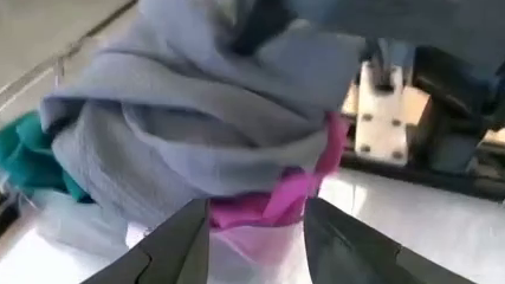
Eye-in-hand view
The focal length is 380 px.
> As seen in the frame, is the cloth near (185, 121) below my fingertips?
No.
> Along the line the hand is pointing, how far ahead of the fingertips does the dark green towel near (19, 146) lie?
The forward offset of the dark green towel from the gripper's fingertips along the approach axis is 0.136 m.
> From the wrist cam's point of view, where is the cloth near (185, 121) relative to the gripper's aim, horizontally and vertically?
The gripper is lined up with the cloth near (185, 121) once it moves 0.032 m left and 0.001 m up.
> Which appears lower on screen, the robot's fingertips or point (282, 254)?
In the image, point (282, 254) appears lower than the robot's fingertips.
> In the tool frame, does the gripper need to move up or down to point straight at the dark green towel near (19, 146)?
For pointing at the dark green towel near (19, 146), the required vertical shift in the gripper's own frame is down.
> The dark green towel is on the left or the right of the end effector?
Horizontally, the dark green towel is offset from the gripper to the left.
